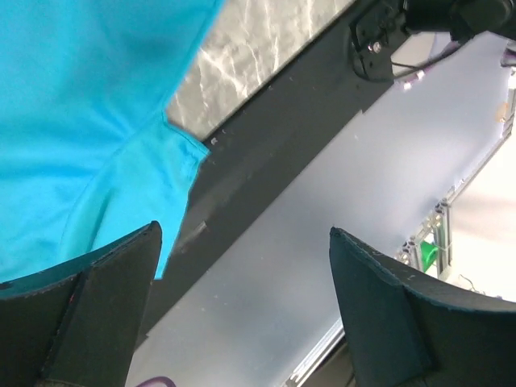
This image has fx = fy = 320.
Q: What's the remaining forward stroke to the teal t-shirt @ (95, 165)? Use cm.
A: ~9.4 centimetres
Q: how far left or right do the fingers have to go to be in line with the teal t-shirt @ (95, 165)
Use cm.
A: 12.4 centimetres to the left
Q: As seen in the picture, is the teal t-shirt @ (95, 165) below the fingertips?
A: no
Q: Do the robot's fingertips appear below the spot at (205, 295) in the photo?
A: no
